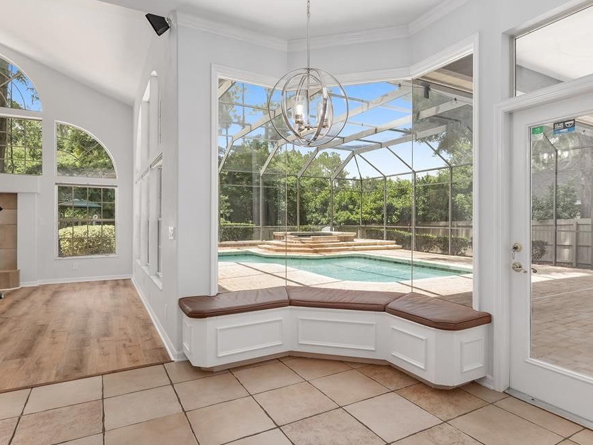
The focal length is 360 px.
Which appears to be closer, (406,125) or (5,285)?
(406,125)

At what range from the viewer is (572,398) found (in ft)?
7.38

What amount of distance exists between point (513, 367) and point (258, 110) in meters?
3.16

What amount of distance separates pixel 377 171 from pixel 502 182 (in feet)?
3.98

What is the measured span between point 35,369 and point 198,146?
2.38 m

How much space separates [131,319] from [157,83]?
3.03m

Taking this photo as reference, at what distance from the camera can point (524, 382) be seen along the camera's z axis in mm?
2537

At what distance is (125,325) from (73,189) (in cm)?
422

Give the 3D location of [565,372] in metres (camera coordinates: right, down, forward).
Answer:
(1.77, 0.98, 2.29)

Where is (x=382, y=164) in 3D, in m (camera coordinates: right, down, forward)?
(0.87, -0.58, 3.55)

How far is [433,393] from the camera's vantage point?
102 inches

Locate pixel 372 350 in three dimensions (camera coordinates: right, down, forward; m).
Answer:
(0.66, 1.10, 3.07)

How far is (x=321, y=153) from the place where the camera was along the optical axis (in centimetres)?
372

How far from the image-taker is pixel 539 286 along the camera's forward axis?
248cm

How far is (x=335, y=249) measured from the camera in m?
3.74

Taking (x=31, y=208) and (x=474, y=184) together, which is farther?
(x=31, y=208)

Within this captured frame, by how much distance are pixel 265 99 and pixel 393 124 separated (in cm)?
134

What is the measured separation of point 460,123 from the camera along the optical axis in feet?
9.83

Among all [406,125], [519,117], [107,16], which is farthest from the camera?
[107,16]

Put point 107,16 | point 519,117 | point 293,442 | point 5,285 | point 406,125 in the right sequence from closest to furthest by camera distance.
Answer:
point 293,442 → point 519,117 → point 406,125 → point 107,16 → point 5,285

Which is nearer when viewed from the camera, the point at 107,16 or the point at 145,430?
the point at 145,430

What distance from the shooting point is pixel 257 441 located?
2.08 metres

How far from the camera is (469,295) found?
9.57ft
